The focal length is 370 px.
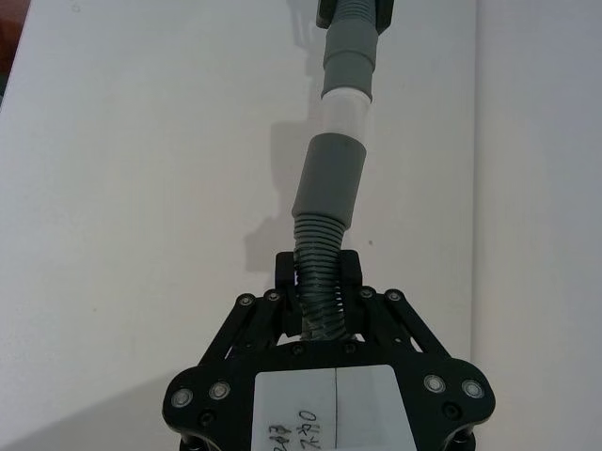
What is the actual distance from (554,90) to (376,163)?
8.90 inches

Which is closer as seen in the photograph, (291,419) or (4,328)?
(291,419)

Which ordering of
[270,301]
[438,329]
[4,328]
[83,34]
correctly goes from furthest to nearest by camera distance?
[438,329] → [83,34] → [4,328] → [270,301]

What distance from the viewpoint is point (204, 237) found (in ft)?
1.028

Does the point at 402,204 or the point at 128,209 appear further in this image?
the point at 402,204

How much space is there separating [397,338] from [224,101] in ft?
0.895

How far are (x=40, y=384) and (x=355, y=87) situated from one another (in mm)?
288

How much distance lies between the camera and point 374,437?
95 mm

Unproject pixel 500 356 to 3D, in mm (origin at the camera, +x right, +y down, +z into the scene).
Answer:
(216, 143, 399)

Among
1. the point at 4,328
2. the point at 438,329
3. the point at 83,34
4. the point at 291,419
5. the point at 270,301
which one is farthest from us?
the point at 438,329

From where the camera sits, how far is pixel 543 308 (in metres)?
0.386

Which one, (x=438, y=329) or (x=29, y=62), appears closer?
(x=29, y=62)

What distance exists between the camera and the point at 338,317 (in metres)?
0.159

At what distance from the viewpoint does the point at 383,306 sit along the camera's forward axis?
148 millimetres

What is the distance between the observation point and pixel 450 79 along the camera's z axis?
0.425 metres

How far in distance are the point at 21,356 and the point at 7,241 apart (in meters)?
0.083

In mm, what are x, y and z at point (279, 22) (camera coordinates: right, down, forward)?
(-23, -201, 361)

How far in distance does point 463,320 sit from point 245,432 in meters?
0.350

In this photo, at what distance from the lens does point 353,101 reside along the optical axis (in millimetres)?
183

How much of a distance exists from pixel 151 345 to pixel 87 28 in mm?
264

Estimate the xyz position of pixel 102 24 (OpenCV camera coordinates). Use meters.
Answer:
(-0.169, -0.169, 0.307)

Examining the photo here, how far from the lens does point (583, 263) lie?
1.190ft

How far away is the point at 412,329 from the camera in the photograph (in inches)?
5.48
